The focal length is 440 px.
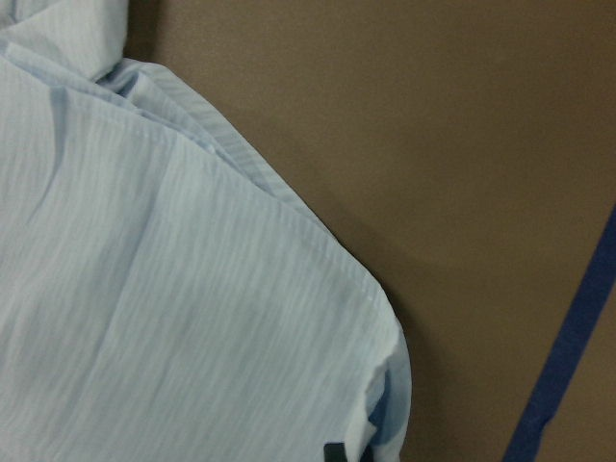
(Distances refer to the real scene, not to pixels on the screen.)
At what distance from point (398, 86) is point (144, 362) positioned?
0.16m

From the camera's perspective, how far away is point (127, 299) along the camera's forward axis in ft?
0.64

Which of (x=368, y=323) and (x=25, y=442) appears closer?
(x=368, y=323)

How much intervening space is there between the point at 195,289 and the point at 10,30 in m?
0.15

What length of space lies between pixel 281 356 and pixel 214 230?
0.06 m

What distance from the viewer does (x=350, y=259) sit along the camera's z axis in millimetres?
172

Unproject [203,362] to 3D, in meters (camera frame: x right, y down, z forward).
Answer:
(-0.045, 0.057, 0.189)

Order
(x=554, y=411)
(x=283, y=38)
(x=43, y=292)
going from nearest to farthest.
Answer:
(x=554, y=411), (x=283, y=38), (x=43, y=292)

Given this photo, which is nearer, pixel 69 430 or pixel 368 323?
pixel 368 323

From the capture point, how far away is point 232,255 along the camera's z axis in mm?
184

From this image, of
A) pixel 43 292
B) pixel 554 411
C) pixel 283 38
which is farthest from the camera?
pixel 43 292

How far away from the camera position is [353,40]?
176 mm

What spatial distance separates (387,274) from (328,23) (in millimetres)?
103

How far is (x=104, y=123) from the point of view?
0.618 ft

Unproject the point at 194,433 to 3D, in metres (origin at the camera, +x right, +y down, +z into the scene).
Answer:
(-0.049, 0.088, 0.191)

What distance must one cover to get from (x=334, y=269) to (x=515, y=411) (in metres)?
0.09

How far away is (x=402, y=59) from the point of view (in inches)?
6.76

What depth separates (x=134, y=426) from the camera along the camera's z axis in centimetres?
19.6

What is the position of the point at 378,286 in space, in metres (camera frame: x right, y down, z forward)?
(0.027, 0.022, 0.171)

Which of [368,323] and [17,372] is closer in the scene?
[368,323]

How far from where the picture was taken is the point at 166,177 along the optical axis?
186 mm

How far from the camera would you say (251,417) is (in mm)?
185

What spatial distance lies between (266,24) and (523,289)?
0.476 feet
